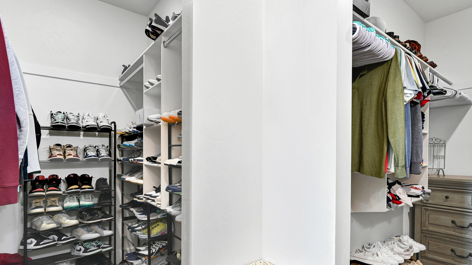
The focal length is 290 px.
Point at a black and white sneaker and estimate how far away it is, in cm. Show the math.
Position in the image: (38, 241)
Edges: (19, 244), (55, 240)
Apparent span = √((55 - 19)² + (244 - 240)²) = 36 px
Physical span ≈ 25.2 cm
Distance from the camera = focal length × physical span / apparent span = 290 × 25.2 / 36 = 203.0 cm
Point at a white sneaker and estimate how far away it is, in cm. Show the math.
Position in the image: (369, 258)
Edges: (351, 253), (390, 264)
Apparent span = √((390 - 351)² + (264 - 253)²) = 41 px
Physical span ≈ 24.6 cm
Distance from the camera = focal length × physical span / apparent span = 290 × 24.6 / 41 = 174.0 cm
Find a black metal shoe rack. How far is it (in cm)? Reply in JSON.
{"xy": [170, 216], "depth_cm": 194.4}
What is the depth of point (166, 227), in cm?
202.1
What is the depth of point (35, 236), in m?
2.00
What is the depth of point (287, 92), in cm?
120.7
